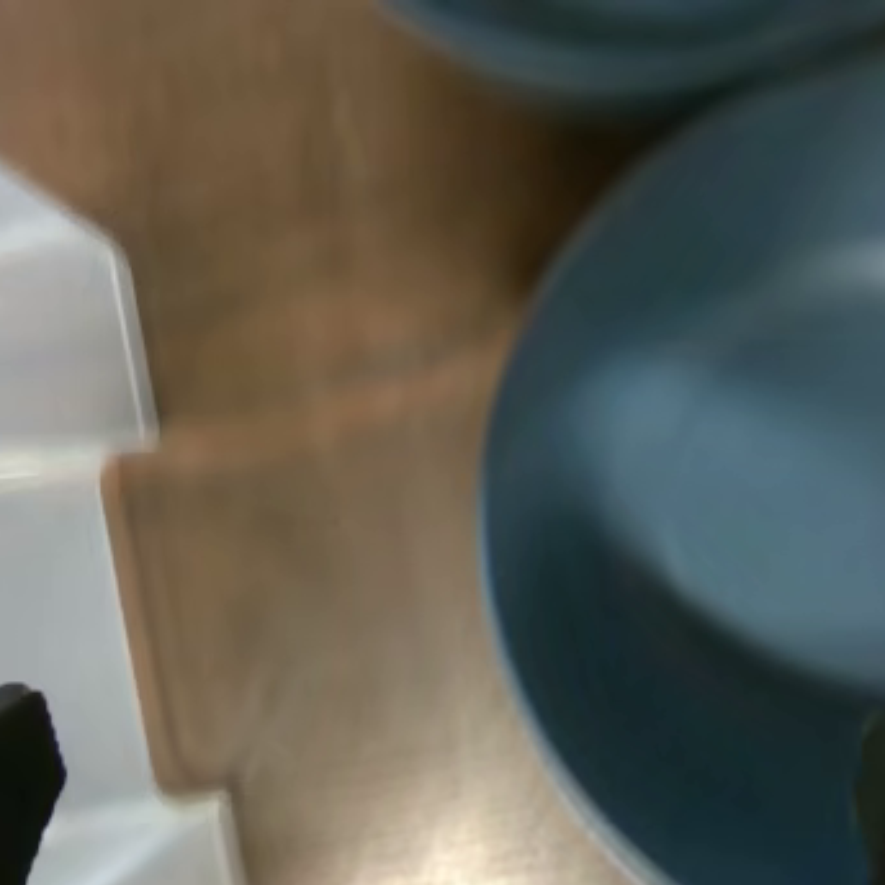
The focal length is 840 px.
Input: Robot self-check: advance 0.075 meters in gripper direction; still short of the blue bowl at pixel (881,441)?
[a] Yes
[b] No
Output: a
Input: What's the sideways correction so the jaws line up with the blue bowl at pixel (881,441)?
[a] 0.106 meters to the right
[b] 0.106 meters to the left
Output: a
